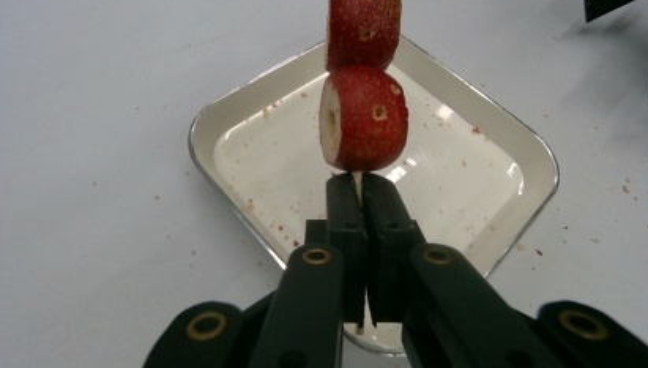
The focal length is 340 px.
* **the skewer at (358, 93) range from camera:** 88 millimetres
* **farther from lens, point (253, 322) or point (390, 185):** point (390, 185)
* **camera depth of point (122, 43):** 215 millimetres
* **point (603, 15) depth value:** 260 millimetres
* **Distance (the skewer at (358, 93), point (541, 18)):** 275 millimetres
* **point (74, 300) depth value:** 141 millimetres
